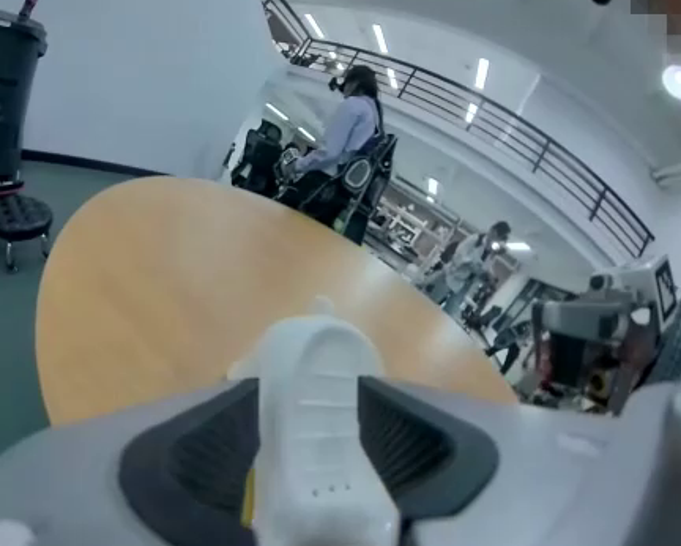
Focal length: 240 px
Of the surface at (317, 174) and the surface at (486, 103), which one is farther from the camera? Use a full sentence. In this photo, of the surface at (486, 103) and the surface at (317, 174), the more distant one is the surface at (486, 103).
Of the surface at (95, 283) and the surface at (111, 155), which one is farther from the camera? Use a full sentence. In this photo, of the surface at (111, 155) and the surface at (95, 283), the more distant one is the surface at (111, 155).
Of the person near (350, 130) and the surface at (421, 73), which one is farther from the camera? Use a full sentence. In this photo, of the surface at (421, 73) and the person near (350, 130), the more distant one is the surface at (421, 73).
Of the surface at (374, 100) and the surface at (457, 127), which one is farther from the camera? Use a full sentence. In this photo, of the surface at (457, 127) and the surface at (374, 100), the more distant one is the surface at (457, 127).
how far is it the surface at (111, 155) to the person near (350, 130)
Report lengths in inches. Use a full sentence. The vector from the surface at (111, 155) to the person near (350, 130) has a length of 76 in.
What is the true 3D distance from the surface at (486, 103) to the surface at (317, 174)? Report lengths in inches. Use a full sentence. The Euclidean distance from the surface at (486, 103) to the surface at (317, 174) measures 165 in.
